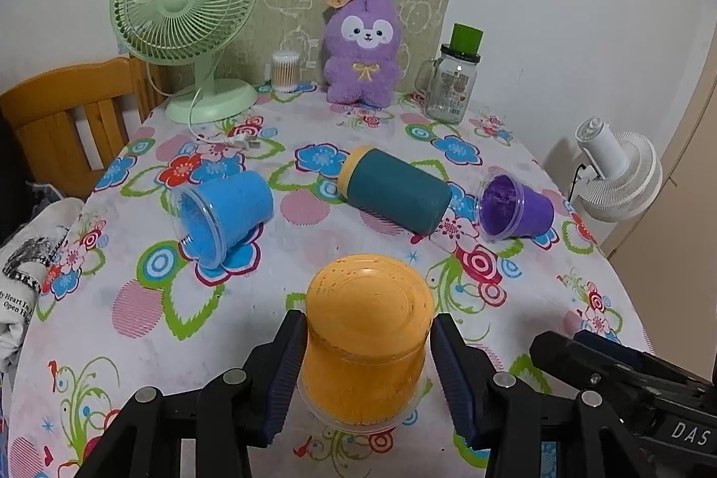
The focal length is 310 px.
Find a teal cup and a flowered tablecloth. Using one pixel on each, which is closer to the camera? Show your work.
Teal cup: pixel (393, 193), depth ≈ 29.7 cm
Flowered tablecloth: pixel (171, 339), depth ≈ 20.3 cm
Depths: 20.3 < 29.7
Closer to the camera: flowered tablecloth
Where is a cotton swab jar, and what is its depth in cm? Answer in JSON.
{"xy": [285, 72], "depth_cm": 51.0}
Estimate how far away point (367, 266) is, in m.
0.132
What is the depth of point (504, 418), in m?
0.064
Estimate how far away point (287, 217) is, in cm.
31.2
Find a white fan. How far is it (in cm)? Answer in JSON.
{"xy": [621, 173], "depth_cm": 58.7}
